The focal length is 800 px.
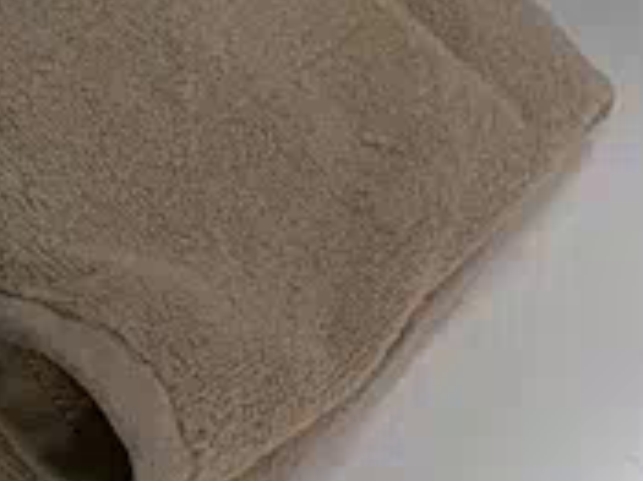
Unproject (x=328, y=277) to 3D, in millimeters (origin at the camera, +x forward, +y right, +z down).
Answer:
(242, 2, 11)

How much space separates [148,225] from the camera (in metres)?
0.223

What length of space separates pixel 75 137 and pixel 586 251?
192 mm

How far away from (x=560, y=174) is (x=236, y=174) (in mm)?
142

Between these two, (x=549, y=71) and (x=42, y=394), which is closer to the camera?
(x=42, y=394)

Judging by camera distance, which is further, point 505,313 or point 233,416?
point 505,313

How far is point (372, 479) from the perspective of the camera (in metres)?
0.232

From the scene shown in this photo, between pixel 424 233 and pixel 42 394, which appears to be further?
pixel 424 233

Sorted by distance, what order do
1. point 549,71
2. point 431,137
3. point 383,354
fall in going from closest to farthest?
point 383,354 → point 431,137 → point 549,71

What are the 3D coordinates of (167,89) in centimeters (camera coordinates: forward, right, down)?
(24.7, -4.8, -4.6)

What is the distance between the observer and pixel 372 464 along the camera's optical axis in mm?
234

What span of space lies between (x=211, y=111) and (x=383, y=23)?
0.281ft

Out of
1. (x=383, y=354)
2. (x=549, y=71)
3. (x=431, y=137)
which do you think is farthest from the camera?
(x=549, y=71)

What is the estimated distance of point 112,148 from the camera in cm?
23.0

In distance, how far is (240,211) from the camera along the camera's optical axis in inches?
9.39

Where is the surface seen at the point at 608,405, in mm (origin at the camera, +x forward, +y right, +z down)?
(282, 99, 58)

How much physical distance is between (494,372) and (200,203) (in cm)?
11.3

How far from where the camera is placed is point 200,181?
237 mm

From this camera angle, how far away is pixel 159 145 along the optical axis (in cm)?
23.7

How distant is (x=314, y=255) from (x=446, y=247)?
1.99 inches

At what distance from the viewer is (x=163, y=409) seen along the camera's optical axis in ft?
0.582

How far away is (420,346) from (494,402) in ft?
0.100

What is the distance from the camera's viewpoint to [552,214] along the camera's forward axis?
1.021ft
